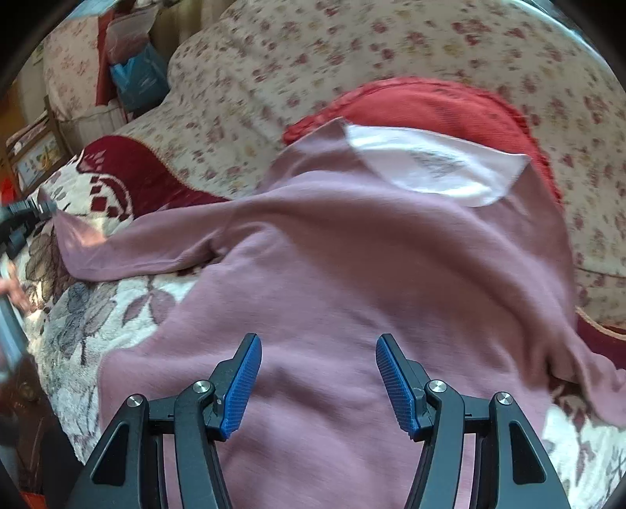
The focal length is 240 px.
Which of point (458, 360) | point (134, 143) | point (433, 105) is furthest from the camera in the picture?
point (134, 143)

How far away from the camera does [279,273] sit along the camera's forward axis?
17.7 centimetres

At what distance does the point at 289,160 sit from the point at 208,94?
389 mm

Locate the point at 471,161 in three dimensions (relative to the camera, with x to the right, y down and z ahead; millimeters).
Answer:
(139, -98, 160)

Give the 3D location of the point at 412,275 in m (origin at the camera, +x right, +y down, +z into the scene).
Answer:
(0.074, 0.001, 0.169)

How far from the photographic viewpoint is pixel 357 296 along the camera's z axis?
0.568ft

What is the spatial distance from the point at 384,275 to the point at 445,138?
0.464 feet

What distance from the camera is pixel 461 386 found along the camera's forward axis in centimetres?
13.8

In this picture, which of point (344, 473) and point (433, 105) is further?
point (433, 105)

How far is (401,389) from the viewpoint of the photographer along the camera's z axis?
0.258 feet

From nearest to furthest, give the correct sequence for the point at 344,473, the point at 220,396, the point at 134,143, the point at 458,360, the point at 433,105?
the point at 220,396, the point at 344,473, the point at 458,360, the point at 433,105, the point at 134,143

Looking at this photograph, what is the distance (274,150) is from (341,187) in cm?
24.5

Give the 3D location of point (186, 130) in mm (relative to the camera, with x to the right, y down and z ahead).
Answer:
(-281, -317, 404)

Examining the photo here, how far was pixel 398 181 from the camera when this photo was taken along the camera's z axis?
0.181 m

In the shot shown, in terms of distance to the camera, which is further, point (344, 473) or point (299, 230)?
point (299, 230)

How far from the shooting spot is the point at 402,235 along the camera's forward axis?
16.8 centimetres

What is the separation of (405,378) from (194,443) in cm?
7.5

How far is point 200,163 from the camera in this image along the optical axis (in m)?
0.400

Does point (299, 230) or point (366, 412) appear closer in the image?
point (366, 412)

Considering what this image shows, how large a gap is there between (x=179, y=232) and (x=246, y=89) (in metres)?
0.356

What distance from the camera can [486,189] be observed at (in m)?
0.156

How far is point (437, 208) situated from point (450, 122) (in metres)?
0.111

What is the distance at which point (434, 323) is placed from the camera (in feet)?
0.528
